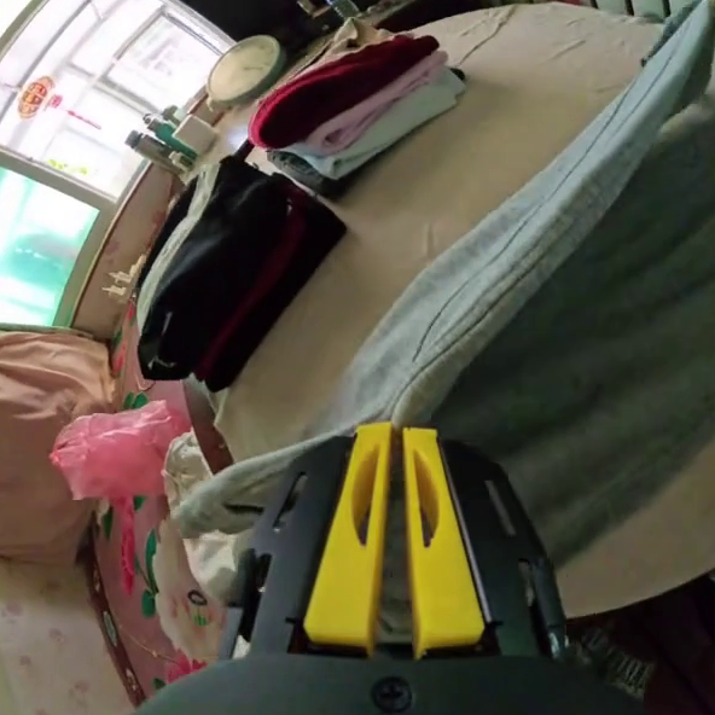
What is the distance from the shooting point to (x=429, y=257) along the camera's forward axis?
1.776 feet

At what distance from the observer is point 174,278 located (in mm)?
595

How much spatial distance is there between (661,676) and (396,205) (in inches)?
33.91

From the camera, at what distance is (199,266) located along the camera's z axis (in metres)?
0.60

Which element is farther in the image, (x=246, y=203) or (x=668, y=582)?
(x=246, y=203)

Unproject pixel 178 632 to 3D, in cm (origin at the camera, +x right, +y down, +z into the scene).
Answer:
(-75.7, 101.1, 93.7)

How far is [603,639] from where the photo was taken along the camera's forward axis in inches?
10.45

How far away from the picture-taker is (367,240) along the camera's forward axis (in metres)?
0.64

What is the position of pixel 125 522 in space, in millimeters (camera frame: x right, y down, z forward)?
(-1248, 771, 1404)

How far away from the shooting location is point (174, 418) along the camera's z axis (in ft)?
3.42

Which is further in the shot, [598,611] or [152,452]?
[152,452]

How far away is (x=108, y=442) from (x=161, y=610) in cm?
79.3

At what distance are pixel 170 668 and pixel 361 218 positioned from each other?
5.996 feet

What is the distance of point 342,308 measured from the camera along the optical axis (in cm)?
62.1

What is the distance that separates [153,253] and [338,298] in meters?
0.52

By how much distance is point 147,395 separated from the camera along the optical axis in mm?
1370

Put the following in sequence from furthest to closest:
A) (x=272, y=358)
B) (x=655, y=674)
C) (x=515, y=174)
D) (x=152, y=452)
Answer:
(x=152, y=452) → (x=272, y=358) → (x=515, y=174) → (x=655, y=674)

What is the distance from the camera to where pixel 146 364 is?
0.64 m

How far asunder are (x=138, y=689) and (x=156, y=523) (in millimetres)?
1329

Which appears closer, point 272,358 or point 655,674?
point 655,674

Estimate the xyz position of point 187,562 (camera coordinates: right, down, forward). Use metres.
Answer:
(-0.617, 0.667, 0.956)

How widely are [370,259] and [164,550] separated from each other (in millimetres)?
1280

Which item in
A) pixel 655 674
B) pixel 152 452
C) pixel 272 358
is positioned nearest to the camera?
pixel 655 674
